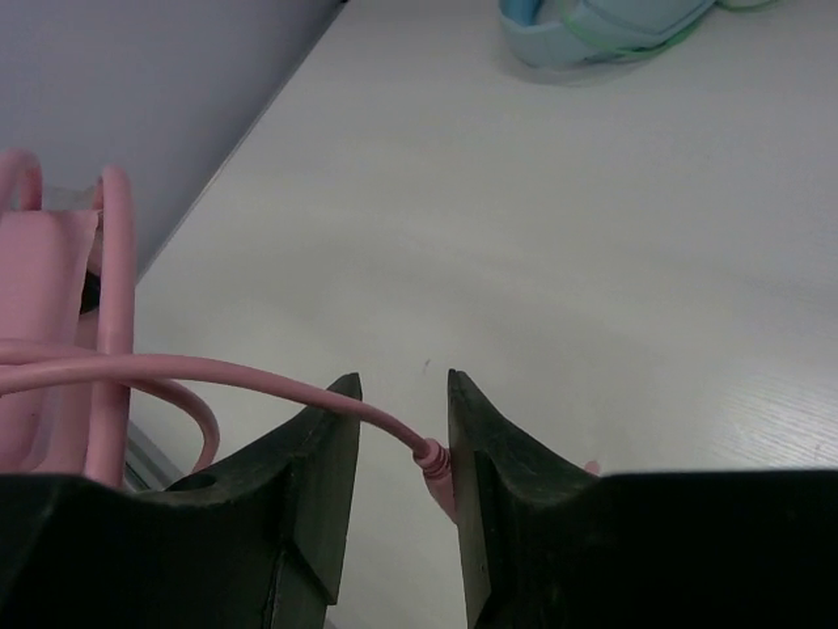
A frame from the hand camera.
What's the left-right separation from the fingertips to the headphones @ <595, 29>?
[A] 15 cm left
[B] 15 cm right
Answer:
B
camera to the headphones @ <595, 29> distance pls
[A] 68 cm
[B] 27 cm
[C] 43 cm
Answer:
C
